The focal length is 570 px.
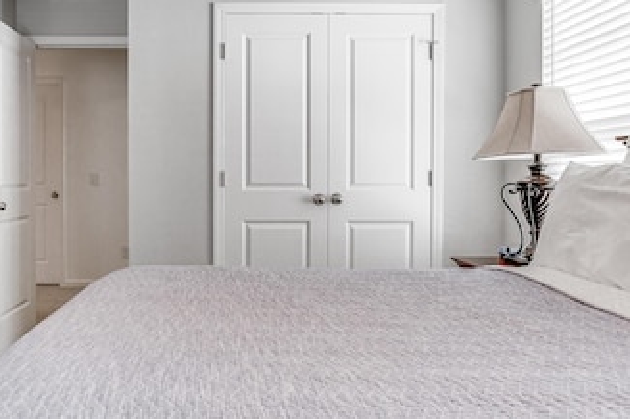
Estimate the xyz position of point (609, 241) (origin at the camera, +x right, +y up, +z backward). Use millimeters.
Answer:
(784, -82, -1696)

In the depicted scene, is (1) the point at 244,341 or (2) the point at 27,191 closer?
(1) the point at 244,341

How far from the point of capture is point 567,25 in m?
3.00

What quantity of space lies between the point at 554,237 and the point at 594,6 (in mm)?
1378

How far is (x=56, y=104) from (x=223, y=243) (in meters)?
2.97

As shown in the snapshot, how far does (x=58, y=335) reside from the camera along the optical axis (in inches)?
40.9

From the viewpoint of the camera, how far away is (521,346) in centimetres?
111

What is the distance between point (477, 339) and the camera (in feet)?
3.78

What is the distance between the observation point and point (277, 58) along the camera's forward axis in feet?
11.2

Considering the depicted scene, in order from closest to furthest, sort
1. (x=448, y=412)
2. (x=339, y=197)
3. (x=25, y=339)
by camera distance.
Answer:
(x=448, y=412), (x=25, y=339), (x=339, y=197)

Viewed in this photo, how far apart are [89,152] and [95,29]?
5.47ft

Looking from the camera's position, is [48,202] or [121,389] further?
[48,202]

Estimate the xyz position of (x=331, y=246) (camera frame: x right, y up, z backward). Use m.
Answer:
(0.08, -0.22, -3.52)

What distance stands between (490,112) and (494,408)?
10.2 ft

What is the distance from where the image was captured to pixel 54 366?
0.86 metres

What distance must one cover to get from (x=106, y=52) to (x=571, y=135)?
436cm

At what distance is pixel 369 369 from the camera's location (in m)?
0.93

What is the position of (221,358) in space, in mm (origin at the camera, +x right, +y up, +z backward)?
(-161, -249, -958)

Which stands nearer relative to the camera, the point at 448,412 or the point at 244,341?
the point at 448,412

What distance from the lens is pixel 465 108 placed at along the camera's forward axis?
364 centimetres

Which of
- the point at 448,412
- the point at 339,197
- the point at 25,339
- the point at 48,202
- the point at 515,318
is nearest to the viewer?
the point at 448,412

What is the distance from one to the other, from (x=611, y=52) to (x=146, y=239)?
8.36ft

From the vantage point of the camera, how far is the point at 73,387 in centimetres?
78
